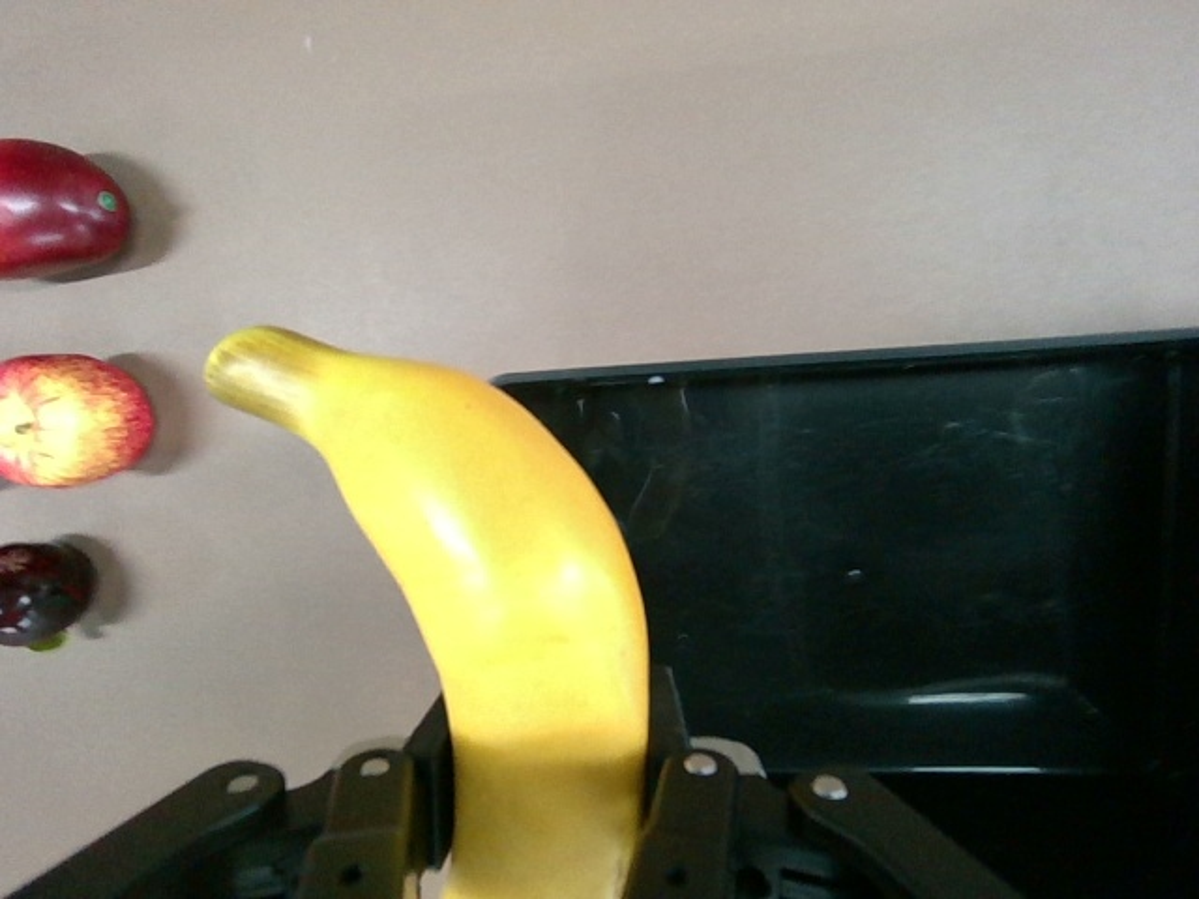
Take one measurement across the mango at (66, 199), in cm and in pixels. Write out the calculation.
Actual size ≈ 5.9 cm
Opposite edges: (66, 148), (66, 268)
Apparent size = 268 − 148 = 120 px
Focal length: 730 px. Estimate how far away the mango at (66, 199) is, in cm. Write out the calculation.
Distance from the camera = focal length × actual size ÷ apparent size = 730 × 5.9 ÷ 120 = 35.9 cm
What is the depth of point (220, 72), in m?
0.378
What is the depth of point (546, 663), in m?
0.115
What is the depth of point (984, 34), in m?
0.328
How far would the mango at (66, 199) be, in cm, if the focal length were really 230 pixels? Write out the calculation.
Distance from the camera = focal length × actual size ÷ apparent size = 230 × 5.9 ÷ 120 = 11.3 cm
